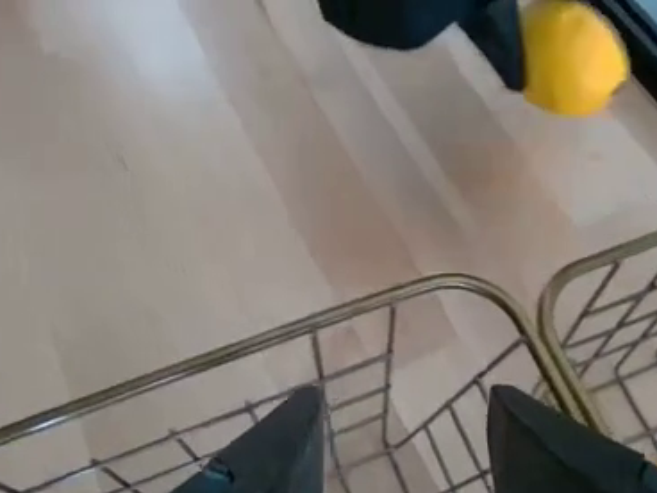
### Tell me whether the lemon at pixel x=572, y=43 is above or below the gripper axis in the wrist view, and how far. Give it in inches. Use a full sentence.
In the wrist camera image, the vertical offset of the lemon at pixel x=572, y=43 from the gripper's pointing line is 3.3 inches up.

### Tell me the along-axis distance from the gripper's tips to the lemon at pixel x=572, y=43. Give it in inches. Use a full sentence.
In the pointing direction, the distance still to close between the jaws and the lemon at pixel x=572, y=43 is 9.1 inches.

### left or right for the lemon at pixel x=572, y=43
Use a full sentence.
The side of the gripper that the lemon at pixel x=572, y=43 is on is the right.

